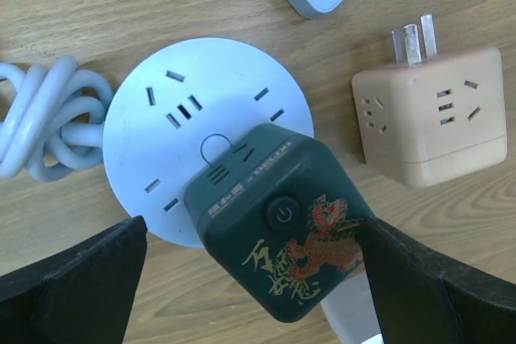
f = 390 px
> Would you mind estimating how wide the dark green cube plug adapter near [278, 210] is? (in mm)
75 mm
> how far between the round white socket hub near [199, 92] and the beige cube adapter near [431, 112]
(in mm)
105 mm
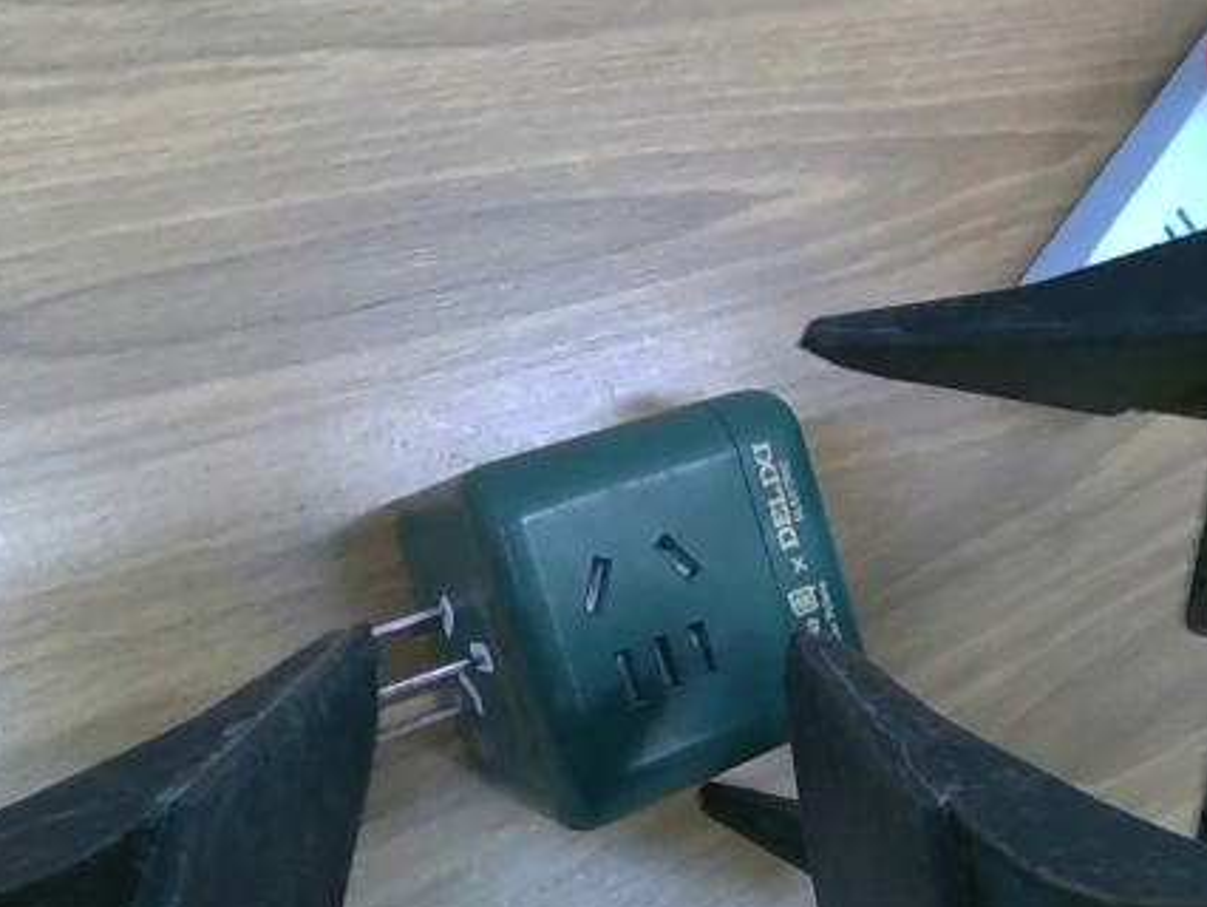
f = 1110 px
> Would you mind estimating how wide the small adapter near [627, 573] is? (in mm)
64 mm
